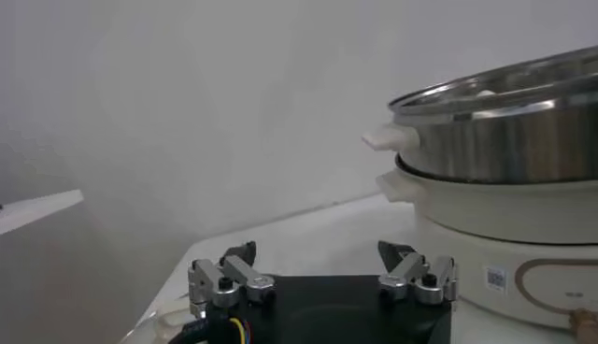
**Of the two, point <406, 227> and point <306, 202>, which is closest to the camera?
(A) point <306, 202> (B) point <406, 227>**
(B) point <406, 227>

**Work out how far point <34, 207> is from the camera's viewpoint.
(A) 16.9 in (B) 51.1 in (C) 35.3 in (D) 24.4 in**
(A) 16.9 in

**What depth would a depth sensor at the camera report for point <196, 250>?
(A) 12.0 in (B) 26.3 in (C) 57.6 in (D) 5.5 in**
(B) 26.3 in

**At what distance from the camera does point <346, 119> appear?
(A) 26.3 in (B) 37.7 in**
(A) 26.3 in

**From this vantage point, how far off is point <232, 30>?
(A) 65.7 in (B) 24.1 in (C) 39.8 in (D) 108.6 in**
(B) 24.1 in

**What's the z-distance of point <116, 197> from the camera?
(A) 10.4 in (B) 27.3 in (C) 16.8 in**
(B) 27.3 in

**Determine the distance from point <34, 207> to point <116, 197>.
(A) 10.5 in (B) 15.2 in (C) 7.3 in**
(A) 10.5 in

